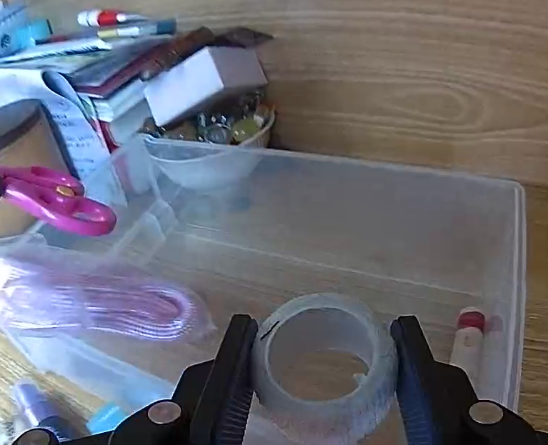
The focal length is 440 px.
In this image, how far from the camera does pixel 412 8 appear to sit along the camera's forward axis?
278mm

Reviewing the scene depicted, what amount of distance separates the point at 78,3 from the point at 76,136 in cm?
17.4

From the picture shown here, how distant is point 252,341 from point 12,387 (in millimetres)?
227

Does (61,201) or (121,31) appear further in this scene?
(121,31)

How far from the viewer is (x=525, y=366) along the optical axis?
0.200 m

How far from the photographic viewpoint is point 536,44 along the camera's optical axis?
0.820 feet

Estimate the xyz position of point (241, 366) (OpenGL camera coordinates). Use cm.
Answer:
(-0.8, -3.2, -9.4)

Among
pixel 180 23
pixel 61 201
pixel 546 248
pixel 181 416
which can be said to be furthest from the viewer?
pixel 180 23

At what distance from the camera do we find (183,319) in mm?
217

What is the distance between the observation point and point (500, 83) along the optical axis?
281 millimetres

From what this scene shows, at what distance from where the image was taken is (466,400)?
3.00 inches

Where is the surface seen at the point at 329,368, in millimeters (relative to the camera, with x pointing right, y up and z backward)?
(28, -78, -224)

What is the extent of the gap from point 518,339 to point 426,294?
0.376 ft

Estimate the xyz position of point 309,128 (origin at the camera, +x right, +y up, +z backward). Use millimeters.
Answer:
(30, 81, -375)

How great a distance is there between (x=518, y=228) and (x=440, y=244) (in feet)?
0.221

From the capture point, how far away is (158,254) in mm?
317

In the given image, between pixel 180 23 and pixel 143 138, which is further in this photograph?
pixel 180 23

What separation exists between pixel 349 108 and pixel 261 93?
0.243 feet

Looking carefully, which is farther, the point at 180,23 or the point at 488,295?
the point at 180,23

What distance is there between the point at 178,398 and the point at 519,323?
0.407ft

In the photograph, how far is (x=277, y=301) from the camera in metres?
0.267

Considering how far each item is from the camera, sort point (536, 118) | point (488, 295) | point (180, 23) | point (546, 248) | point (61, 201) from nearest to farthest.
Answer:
point (61, 201) < point (488, 295) < point (546, 248) < point (536, 118) < point (180, 23)

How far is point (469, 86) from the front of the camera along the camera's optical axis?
29.4cm
